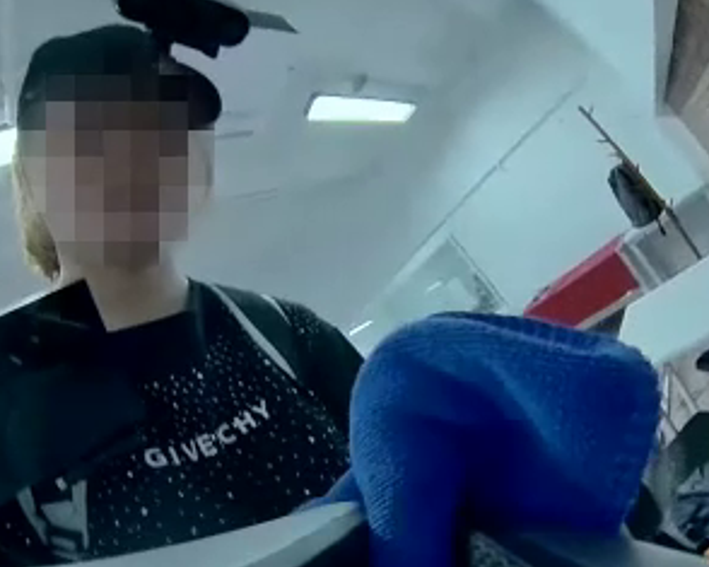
The actual distance between the point at column 307, row 133 and the point at column 524, row 49 is close to 2.14 m.
Measured from the camera, the point at column 464, row 39 is 2.92 m away.
In the depth comparison of the point at column 524, row 49 and the point at column 379, row 442, the closer one is the point at column 379, row 442.
Taking depth into account, the point at column 686, row 211 and the point at column 526, row 85 are 1.82 m apart.
